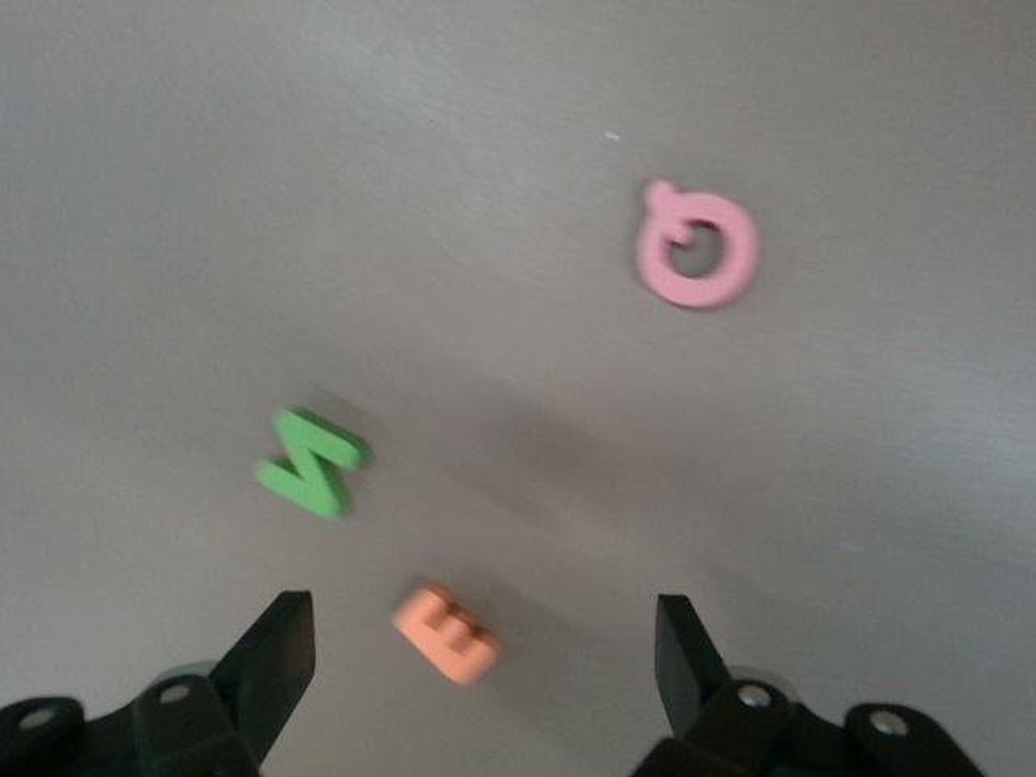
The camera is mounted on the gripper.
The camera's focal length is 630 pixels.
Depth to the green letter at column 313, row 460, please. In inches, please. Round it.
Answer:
About 9 in.
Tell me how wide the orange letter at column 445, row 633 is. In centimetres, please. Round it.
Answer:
roughly 2 cm
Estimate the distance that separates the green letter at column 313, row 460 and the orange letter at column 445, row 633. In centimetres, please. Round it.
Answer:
It's about 8 cm.
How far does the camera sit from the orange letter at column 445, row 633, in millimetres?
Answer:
Roughly 218 mm from the viewpoint.
